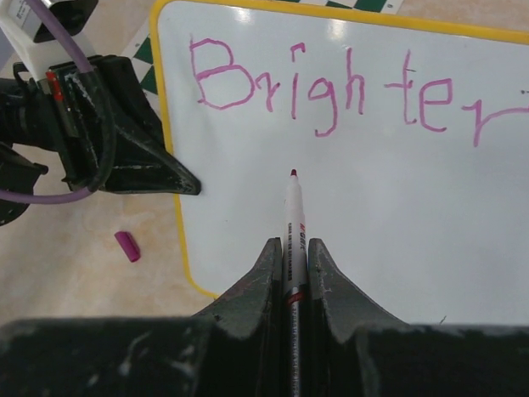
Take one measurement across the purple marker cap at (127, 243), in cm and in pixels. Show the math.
True span ≈ 4.2 cm
Edge pixels: (120, 231), (138, 260)
Span in pixels = √((138 - 120)² + (260 - 231)²) = 34 px
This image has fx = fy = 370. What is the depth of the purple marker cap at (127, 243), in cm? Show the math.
Distance from the camera = focal length × true span / span in pixels = 370 × 4.2 / 34 = 45.7 cm
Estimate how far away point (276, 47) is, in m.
0.233
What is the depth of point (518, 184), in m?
0.228
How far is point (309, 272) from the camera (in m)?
0.103
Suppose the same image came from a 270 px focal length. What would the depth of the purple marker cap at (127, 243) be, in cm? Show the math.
Distance from the camera = focal length × true span / span in pixels = 270 × 4.2 / 34 = 33.4 cm
